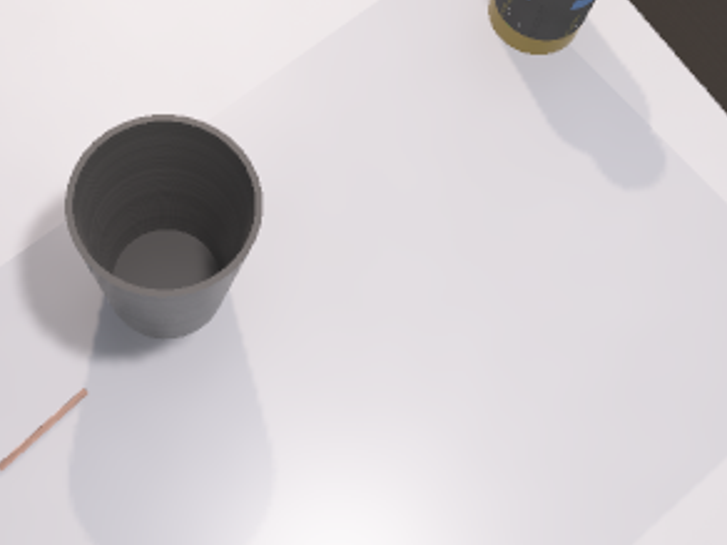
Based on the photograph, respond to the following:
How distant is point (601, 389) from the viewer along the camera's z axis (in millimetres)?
641

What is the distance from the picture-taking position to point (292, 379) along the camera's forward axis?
0.62m

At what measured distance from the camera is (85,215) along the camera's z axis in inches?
22.04

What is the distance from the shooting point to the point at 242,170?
554 millimetres

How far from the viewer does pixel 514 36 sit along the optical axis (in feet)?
2.25
